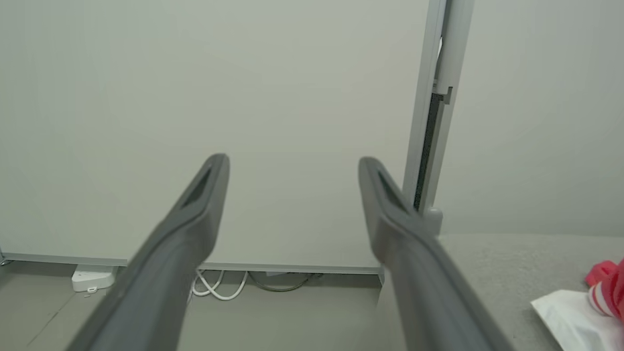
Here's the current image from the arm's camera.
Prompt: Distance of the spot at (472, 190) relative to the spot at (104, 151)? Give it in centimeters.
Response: They're about 76.9cm apart.

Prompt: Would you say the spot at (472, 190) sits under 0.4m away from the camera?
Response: no

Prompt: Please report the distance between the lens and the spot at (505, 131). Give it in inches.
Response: Maybe 25.7in.

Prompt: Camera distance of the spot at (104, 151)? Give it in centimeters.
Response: I'd say 64.6cm.

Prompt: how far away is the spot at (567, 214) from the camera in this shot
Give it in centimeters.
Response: The spot at (567, 214) sits about 73.7cm away.

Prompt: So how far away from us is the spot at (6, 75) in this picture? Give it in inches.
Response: Its depth is about 22.6in.

